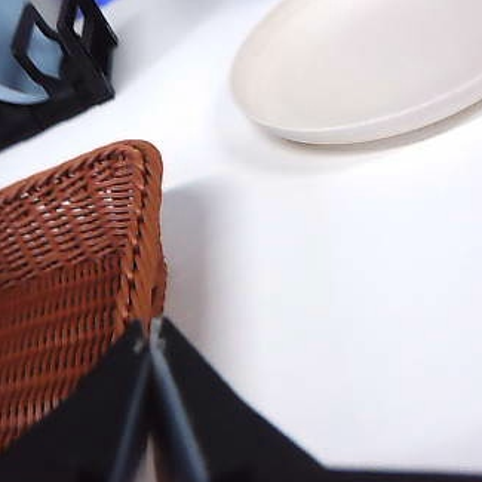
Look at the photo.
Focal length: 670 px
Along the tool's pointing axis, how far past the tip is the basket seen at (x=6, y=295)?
About 26.3 cm, forward only.
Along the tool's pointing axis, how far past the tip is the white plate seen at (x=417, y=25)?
About 33.0 cm, forward only.
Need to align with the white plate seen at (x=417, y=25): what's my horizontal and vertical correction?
Correction is 17.2 cm right and 2.6 cm up.
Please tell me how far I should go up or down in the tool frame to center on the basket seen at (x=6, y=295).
You'd move 13.4 cm down.
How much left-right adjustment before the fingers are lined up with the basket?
Something like 9.2 cm left.
